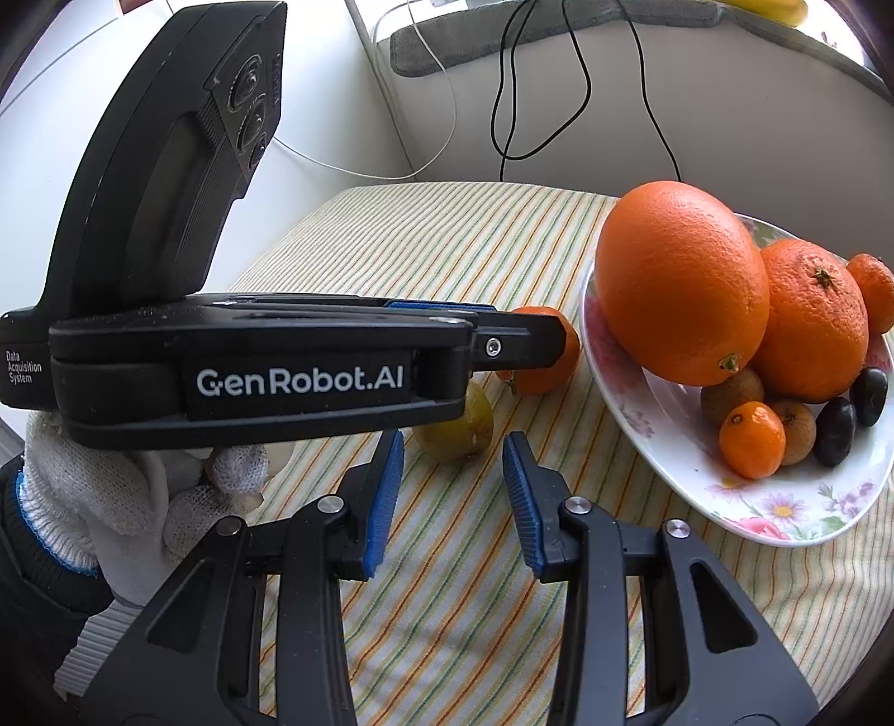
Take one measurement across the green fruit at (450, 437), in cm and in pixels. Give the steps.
True span ≈ 3.0 cm
Endpoints: (429, 455), (489, 405)
Span in the image = √((489 - 429)² + (455 - 405)²) = 78 px
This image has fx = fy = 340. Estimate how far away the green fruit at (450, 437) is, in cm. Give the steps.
Depth = focal length · true span / span in the image = 340 · 3.0 / 78 = 13.1 cm
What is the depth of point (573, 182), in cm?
37.1
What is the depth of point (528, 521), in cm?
7.8
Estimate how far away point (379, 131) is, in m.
0.43
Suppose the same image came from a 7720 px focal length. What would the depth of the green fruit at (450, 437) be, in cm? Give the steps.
Depth = focal length · true span / span in the image = 7720 · 3.0 / 78 = 296.9 cm
